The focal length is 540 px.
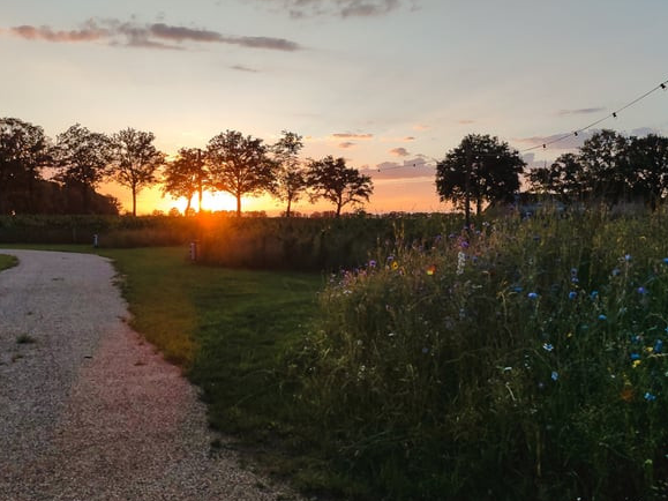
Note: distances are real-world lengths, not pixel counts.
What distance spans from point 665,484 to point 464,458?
1128 mm

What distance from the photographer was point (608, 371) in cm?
353

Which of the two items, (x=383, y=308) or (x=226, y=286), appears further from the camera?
(x=226, y=286)

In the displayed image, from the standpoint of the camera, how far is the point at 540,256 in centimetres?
568

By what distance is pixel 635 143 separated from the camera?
53001 mm

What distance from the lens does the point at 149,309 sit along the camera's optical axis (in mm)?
10395

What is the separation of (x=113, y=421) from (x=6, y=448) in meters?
0.82

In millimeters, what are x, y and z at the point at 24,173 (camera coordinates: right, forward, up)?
(-32840, 56701, 8150)

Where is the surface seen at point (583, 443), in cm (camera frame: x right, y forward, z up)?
(151, 332, -117)

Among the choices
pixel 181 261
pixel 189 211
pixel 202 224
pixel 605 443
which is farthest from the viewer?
pixel 189 211

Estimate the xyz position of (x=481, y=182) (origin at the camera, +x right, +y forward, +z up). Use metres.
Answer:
(13.28, 48.87, 6.08)

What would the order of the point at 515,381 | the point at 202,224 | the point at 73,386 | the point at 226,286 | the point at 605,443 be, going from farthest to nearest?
1. the point at 202,224
2. the point at 226,286
3. the point at 73,386
4. the point at 515,381
5. the point at 605,443

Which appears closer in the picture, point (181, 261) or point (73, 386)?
point (73, 386)

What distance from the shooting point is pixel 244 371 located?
6255 millimetres

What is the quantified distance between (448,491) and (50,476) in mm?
2681

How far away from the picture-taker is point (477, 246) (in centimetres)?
688

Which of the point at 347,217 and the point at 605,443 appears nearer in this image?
the point at 605,443

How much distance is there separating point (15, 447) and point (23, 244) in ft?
120

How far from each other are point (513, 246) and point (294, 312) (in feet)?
14.6

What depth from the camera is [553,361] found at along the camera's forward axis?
4.02 m

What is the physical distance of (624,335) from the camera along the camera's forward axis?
4.22 m

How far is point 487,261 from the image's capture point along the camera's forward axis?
5702mm

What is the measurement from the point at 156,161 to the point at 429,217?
165 ft
